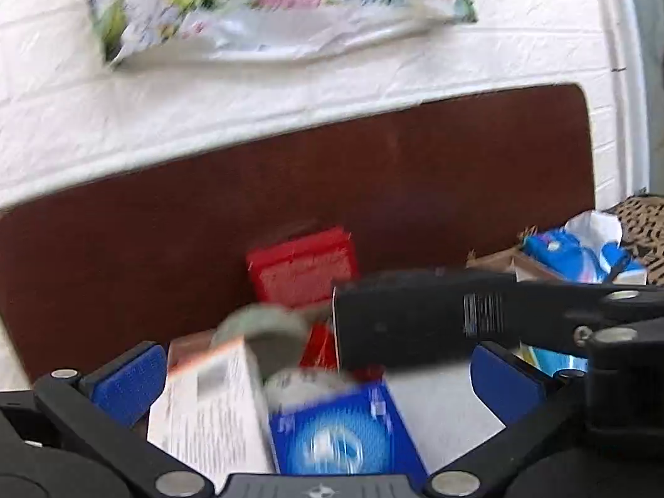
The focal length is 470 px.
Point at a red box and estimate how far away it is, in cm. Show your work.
Pixel: (297, 273)
Opposite edges: (253, 285), (355, 257)
Size in pixels = sqrt((355 - 253)**2 + (285 - 257)**2) = 106 px
True size ~ 10.0 cm
Distance from the camera = focal length * true size / size in pixels = 470 * 10.0 / 106 = 44.3 cm
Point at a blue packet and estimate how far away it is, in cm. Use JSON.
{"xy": [353, 434], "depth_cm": 17.9}
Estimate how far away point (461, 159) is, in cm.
55.7
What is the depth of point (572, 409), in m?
0.076
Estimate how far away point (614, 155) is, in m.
0.806
